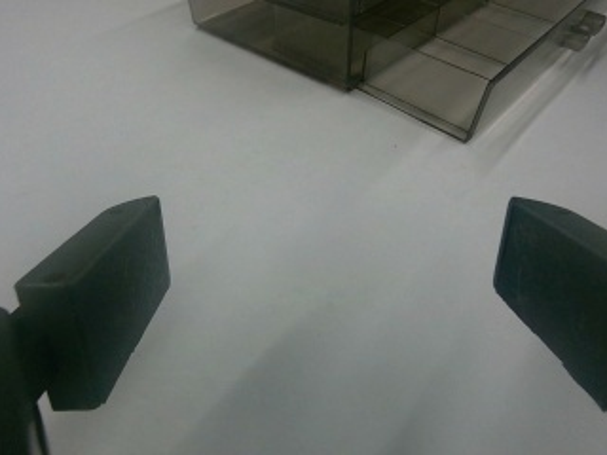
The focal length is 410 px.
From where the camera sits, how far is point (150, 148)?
0.192m

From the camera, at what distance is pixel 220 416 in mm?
111

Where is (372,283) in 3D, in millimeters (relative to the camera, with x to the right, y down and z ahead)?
(23, 19, 139)

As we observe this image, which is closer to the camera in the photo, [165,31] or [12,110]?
[12,110]

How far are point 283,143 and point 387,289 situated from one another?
0.293ft

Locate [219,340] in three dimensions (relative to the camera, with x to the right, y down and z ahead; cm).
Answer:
(-2.6, 3.5, 12.7)

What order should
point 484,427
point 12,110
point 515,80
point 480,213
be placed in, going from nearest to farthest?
point 484,427 → point 480,213 → point 515,80 → point 12,110

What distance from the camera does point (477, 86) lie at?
0.173 meters

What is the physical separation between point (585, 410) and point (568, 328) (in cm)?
5.9

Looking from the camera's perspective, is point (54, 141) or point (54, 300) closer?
point (54, 300)

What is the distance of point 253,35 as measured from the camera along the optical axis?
24.1cm

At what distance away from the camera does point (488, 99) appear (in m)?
0.173

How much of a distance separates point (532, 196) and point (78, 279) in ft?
0.539

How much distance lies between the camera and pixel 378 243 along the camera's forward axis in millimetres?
151

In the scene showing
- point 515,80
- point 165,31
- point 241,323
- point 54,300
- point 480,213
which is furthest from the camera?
point 165,31

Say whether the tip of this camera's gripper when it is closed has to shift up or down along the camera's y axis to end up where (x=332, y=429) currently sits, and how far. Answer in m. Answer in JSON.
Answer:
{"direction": "down", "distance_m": 0.051}

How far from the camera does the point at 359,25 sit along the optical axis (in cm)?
19.5

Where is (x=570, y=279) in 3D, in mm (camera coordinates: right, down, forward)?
(46, 9, 70)

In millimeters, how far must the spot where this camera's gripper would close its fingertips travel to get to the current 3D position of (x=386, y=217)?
53

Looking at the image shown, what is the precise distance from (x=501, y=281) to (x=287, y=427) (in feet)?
0.217

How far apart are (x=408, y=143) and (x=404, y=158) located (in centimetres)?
1.1

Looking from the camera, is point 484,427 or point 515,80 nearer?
point 484,427

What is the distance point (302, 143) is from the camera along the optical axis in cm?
19.2

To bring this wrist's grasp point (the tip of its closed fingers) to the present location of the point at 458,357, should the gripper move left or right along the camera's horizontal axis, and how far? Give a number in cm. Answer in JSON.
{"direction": "right", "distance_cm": 3.6}

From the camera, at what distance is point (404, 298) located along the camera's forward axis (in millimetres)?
135

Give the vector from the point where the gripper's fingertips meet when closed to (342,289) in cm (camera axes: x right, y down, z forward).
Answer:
(0.3, 1.9, 2.6)

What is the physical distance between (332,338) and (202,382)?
40mm
